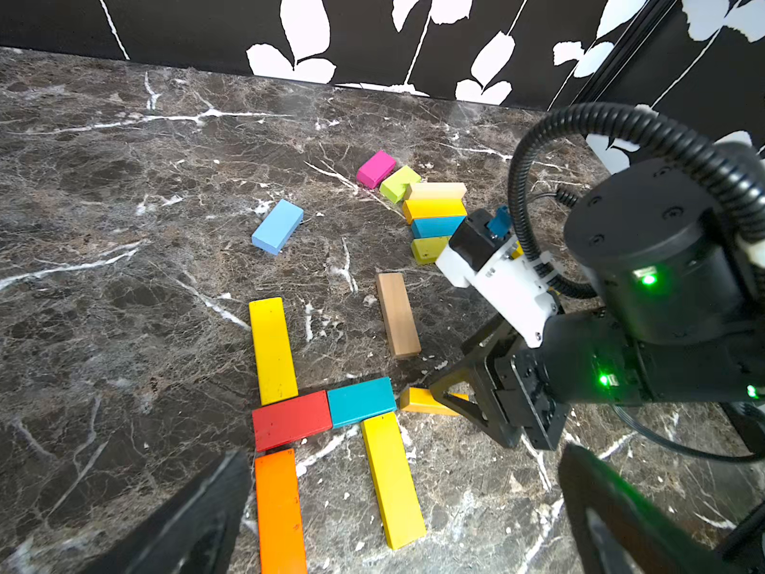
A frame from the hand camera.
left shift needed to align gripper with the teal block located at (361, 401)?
yep

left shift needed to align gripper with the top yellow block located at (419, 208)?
nope

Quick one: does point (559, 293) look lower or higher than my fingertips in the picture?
higher

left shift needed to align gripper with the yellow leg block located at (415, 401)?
nope

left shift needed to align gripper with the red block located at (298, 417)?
yep

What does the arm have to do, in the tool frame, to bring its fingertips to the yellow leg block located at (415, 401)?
1.5 cm to the right, 13.6 cm down and 15.1 cm forward

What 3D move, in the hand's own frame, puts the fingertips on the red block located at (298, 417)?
8.4 cm to the left, 12.9 cm down and 12.8 cm forward

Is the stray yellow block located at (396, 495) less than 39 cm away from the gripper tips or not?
yep

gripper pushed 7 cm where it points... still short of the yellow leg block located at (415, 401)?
yep

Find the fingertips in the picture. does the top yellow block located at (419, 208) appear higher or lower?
higher

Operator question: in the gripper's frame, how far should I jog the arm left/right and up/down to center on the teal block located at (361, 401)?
3.4 cm to the left and 13.5 cm down

